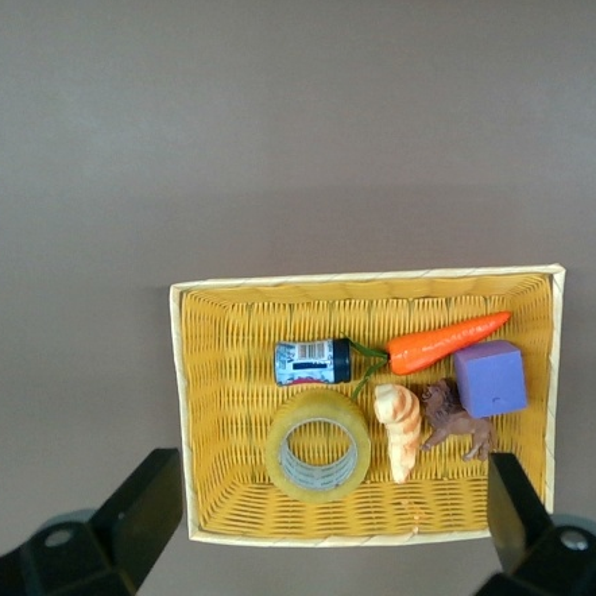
> From the wrist camera view, how far is the purple block near <488, 367> from the fingertips in metres? Roughly is fine.
0.39 meters
> Relative to the gripper, is the toy carrot near <411, 352> on the left? Return a boolean.
false
> In the robot's wrist image, does the tool tip move up or down to aim at the tape near <309, 482>?
down
> State the lateral offset of the tape near <309, 482> with respect to the gripper tips. I need it in metres. Roughly is fine.
0.06 meters left
> Report the distance the toy carrot near <411, 352> lies ahead of the fingertips along the gripper's heading. I need it in metres. Roughly is fine.
0.38 meters
